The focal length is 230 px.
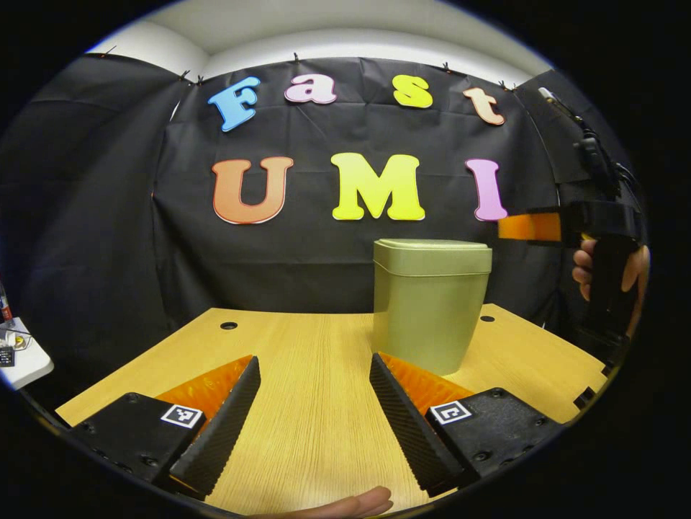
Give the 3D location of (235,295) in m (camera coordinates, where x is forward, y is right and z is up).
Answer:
(0.781, -0.408, -0.155)

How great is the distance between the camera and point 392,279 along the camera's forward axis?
0.362 meters

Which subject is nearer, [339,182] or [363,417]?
[363,417]

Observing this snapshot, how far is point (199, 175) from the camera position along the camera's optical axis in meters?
0.721

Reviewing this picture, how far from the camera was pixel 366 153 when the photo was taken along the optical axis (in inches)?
33.65

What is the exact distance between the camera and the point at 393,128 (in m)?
0.851

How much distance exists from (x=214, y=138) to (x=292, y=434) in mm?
1115

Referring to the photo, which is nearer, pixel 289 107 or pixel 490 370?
pixel 490 370

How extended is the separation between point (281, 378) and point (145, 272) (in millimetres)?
719

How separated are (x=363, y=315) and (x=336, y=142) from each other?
76.4cm

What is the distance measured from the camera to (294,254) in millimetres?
808

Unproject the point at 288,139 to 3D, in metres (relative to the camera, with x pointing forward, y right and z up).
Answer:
(0.799, -0.215, 0.557)

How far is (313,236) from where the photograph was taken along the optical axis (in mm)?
820

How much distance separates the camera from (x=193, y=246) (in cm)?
73.0

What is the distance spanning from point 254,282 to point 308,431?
642mm

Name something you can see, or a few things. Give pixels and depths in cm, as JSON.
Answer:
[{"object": "wooden desktop", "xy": [304, 404], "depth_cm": 31.3}]

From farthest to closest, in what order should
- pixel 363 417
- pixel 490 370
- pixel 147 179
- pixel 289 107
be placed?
pixel 289 107
pixel 147 179
pixel 490 370
pixel 363 417

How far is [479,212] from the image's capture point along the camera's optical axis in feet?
2.622
